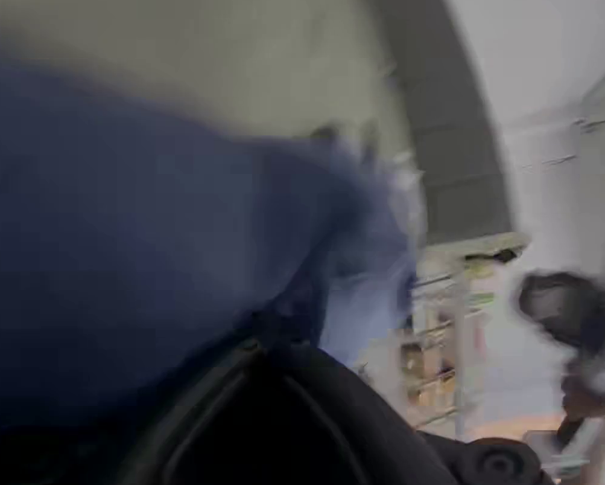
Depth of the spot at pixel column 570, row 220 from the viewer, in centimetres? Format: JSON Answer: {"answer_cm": 464.4}
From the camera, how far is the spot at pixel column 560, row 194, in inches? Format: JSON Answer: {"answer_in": 186.3}
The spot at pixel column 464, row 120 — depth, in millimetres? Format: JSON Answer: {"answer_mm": 869}
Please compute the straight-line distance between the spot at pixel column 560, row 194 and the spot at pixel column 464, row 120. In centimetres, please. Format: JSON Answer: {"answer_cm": 548.7}
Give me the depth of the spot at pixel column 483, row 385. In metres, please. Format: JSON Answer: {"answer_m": 4.002}
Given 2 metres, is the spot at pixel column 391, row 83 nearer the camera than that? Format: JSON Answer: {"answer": true}
